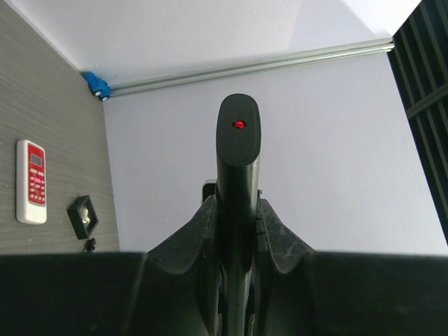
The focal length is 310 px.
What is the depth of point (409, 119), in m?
2.720
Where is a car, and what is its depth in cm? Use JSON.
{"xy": [97, 83], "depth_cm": 85.0}
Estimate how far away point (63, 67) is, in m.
0.704
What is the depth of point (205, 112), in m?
0.946
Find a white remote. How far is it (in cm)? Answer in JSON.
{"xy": [32, 211], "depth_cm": 47.0}
